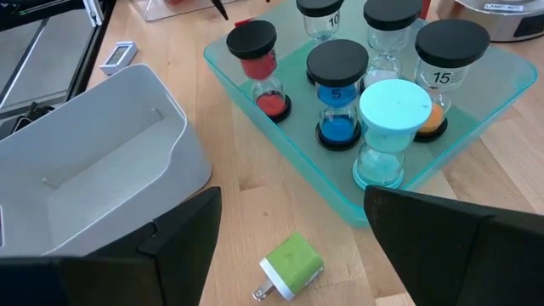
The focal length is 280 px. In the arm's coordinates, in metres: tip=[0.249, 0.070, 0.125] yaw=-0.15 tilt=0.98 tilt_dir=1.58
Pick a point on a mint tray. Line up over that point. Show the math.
Mint tray: at (292, 145)
Where the gripper would land: (319, 264)
Error right in the image ≈ -0.012 m
Error up in the image ≈ 0.083 m
Image right, in the arm's axes = (cos(yaw), sin(yaw)) = (cos(-0.15), sin(-0.15)) = (0.989, -0.149)
Image up, in the arm's axes = (-sin(yaw), cos(yaw)) = (0.149, 0.989)
Move = error right × image right + error up × image up = -0.012 × (0.989, -0.149) + 0.083 × (0.149, 0.989) = (0.000, 0.084) m
Goal = tip + move = (0.249, 0.070) + (0.000, 0.084) = (0.249, 0.154) m
Distance to move = √(0.000² + 0.084²) = 0.084 m
Lined up already (within 0.02 m)? 0.084 ≥ 0.02, so no
